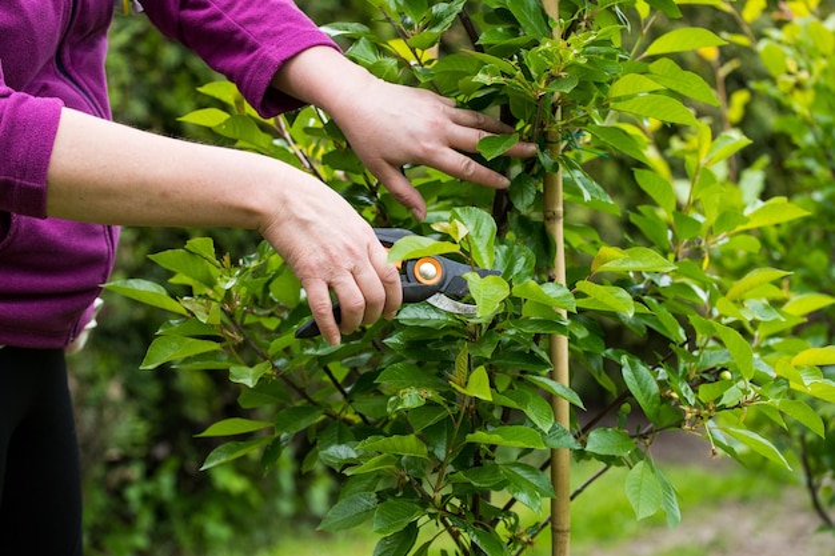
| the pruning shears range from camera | 1.28m |
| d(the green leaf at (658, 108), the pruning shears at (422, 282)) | 0.29m |
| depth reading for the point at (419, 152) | 1.36m |
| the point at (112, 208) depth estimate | 1.19m |
